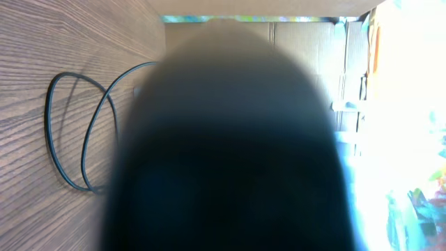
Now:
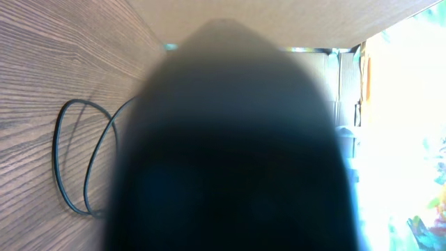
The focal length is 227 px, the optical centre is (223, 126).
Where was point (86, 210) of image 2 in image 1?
[85, 186]
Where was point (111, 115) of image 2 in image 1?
[106, 88]
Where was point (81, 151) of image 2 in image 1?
[76, 127]
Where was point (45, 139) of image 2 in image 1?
[36, 114]
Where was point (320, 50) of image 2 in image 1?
[327, 19]
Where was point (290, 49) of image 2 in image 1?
[295, 18]
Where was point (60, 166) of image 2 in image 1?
[54, 142]
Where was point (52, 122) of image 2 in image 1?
[42, 96]
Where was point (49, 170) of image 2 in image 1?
[43, 146]
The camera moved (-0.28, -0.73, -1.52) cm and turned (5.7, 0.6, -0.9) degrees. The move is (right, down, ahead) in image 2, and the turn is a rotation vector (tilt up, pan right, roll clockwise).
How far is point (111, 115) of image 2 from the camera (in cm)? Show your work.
Match in image 1: (106, 88)
Lens distortion: small
With the camera's turn undone = (106, 88) rotated by (-5.7, -0.6, 0.9) degrees = (105, 109)
Disparity in x = 105 − 111 = -6 px, too small to triangulate
Depth by eye ≈ 43.6 cm
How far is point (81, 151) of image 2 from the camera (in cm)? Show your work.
Match in image 1: (76, 127)
Lens distortion: small
With the camera's turn undone = (76, 127) rotated by (-5.7, -0.6, 0.9) degrees = (72, 147)
Disparity in x = 72 − 81 = -9 px, too small to triangulate
Depth by eye ≈ 33.4 cm
